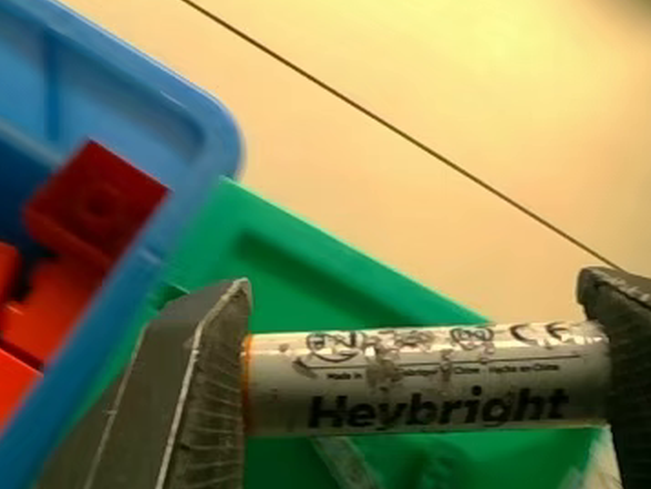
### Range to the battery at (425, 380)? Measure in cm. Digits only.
9.4

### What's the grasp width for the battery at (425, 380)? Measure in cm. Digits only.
1.4

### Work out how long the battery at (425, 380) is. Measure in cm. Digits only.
4.7

